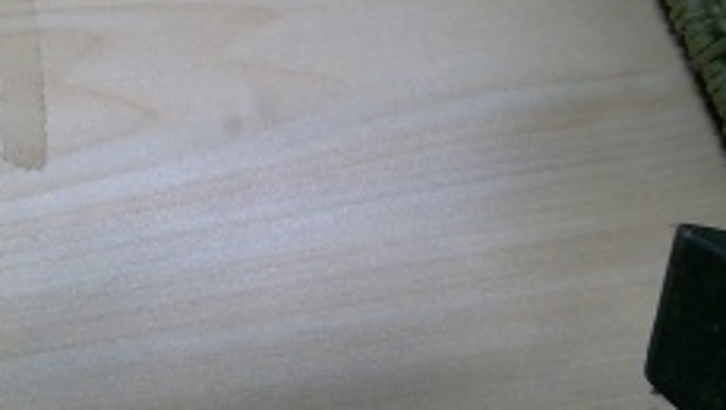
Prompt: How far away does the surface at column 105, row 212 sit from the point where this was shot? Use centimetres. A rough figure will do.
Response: roughly 14 centimetres

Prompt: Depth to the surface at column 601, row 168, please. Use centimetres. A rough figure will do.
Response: roughly 15 centimetres

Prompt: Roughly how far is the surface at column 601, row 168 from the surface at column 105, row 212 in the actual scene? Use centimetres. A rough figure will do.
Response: roughly 10 centimetres

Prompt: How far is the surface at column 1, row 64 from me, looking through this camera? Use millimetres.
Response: roughly 146 millimetres

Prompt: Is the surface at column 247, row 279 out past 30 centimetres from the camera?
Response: no

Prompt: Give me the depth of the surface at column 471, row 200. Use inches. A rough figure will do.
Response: roughly 6 inches

